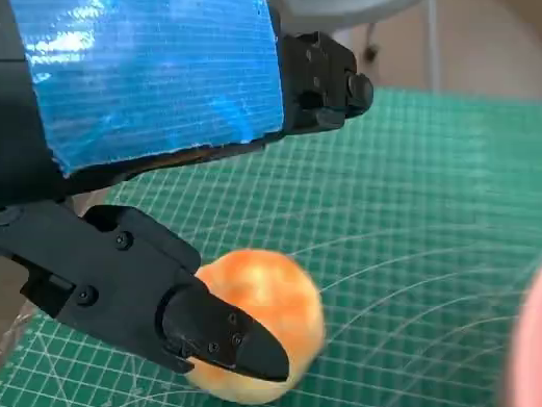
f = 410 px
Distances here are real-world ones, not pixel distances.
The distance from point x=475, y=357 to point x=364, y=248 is 83 millimetres.
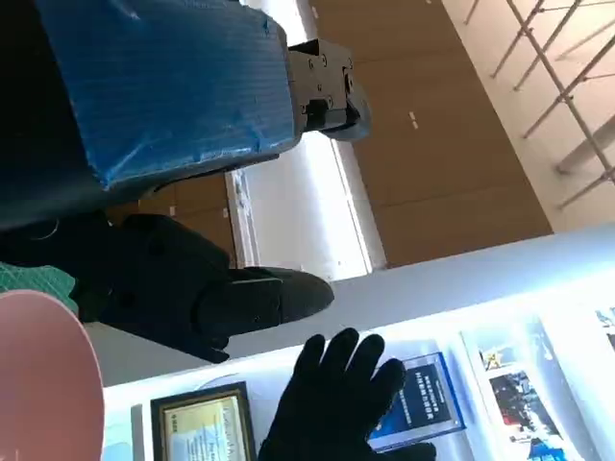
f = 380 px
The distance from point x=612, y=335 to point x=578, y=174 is 1531 millimetres.
